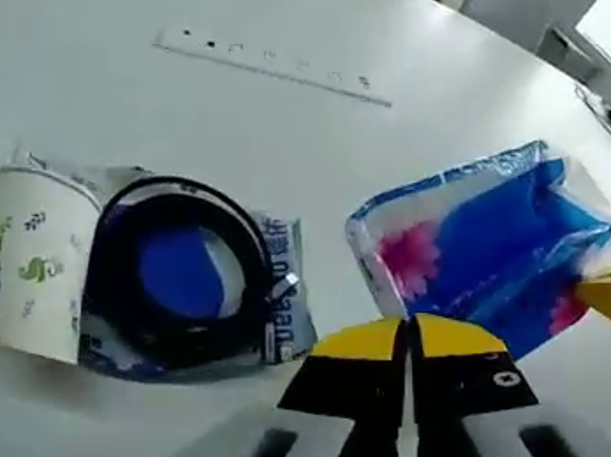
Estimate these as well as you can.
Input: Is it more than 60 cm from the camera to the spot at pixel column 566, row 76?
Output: Yes.
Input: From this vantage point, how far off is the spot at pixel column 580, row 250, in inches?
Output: 5.9 in or so.
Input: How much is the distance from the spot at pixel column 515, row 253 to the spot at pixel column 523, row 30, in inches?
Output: roughly 58.3 in
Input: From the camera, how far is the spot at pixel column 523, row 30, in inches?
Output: About 44.9 in.
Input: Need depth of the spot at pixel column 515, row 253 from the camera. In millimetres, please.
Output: Roughly 151 mm from the viewpoint.
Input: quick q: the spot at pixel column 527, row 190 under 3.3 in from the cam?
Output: No.
